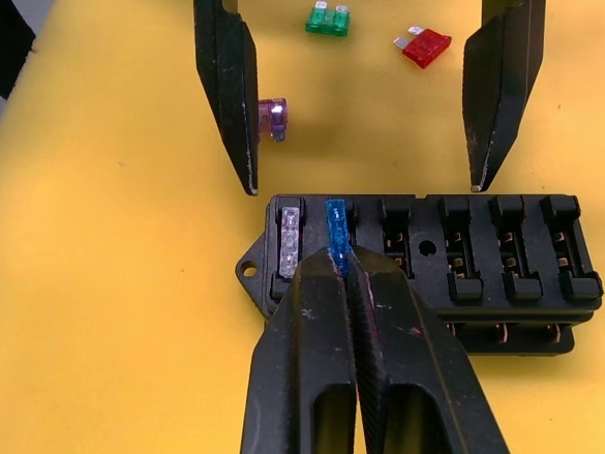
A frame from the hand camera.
In this picture, how far from the camera is the purple fuse located at x=272, y=116? Reply in plain English.

Roughly 6.0 inches from the viewpoint.

Which is farther away in this picture, the red fuse located at x=426, y=48 or the surface at x=231, y=338? Reply in plain English.

The red fuse located at x=426, y=48 is further away.

Give me the range from the camera to the surface at x=409, y=391. Reply in plain English.

It's 2.3 inches away.

How much distance separates the camera from the green fuse located at x=329, y=21? Reply in plain English.

Looks like 6.8 inches.

